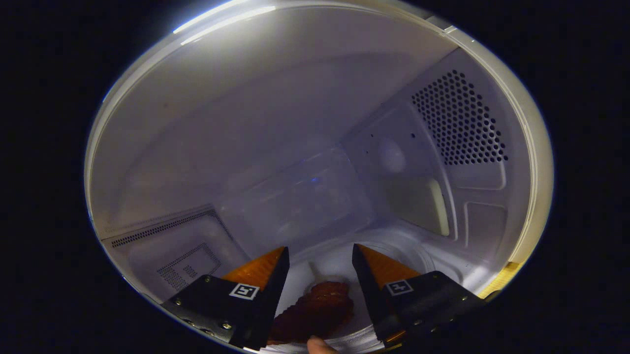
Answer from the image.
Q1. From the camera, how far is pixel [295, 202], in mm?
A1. 290 mm

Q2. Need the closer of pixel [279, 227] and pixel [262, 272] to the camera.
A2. Pixel [262, 272]

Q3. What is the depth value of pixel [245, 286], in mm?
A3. 67 mm

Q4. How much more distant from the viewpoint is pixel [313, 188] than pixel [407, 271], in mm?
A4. 211 mm

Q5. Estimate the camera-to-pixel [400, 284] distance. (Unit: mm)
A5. 64 mm

